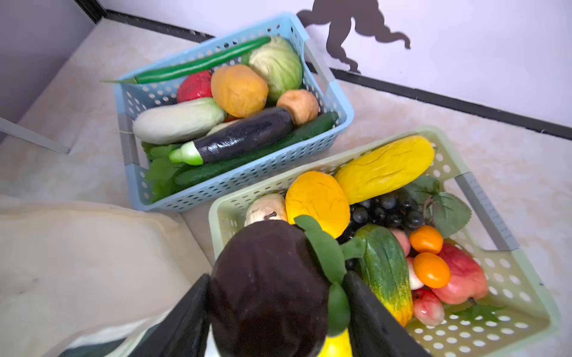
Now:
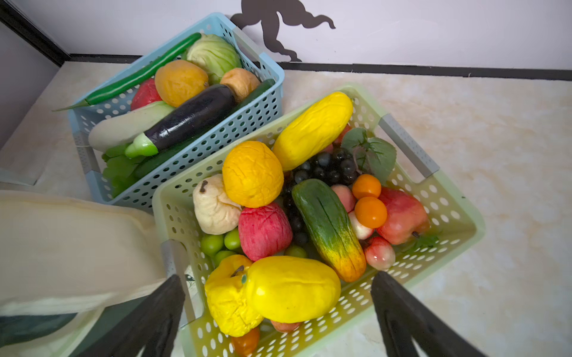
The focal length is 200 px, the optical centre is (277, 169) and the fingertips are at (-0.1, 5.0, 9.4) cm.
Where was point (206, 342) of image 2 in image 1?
out of view
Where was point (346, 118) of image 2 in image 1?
[425, 168]
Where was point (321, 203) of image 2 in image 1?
[386, 255]
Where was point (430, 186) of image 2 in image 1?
[503, 259]
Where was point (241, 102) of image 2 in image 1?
[299, 128]
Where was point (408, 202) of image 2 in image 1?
[470, 267]
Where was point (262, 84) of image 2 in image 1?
[324, 114]
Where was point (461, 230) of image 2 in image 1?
[528, 313]
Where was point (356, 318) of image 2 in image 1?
out of view
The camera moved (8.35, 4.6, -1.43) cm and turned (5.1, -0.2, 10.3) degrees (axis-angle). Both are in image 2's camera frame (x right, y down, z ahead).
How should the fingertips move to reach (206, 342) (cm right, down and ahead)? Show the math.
Same point in image 1: out of view, so can't triangulate
Depth: about 19.3 cm
Right of the camera: about -6.9 cm
Down from the camera: about 15.7 cm
Offset = (right, down, depth) - fingertips = (-6.9, 15.7, 19.3) - (-0.1, 5.0, 9.4) = (-6.8, 10.7, 9.9) cm
Would closing now pinch that exact spot? no
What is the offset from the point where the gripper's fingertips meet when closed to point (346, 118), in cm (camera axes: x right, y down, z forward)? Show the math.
Same point in image 1: (425, 168)
Lens distortion: small
Without the rotation = (425, 168) rotated by (-5.1, 0.2, -10.3) degrees = (425, 159)
Parallax in x = 425 - 346 = 79 px
Pixels from centre = 425 - 277 = 148 px
Depth = (focal length * move right - pixels from centre * move ahead) / parallax = (200 * 8.35 - 148 * (-1.43)) / 79 = (1670 - (-211.64)) / 79 = 1881.64 / 79 = 23.8 cm
Right of the camera: about 8.2 cm
Down from the camera: about -5.7 cm
Offset = (right, down, depth) - fingertips = (8.2, -5.7, 23.8) - (-0.1, 5.0, 9.4) = (8.3, -10.7, 14.4) cm
Would closing now pinch that exact spot? no
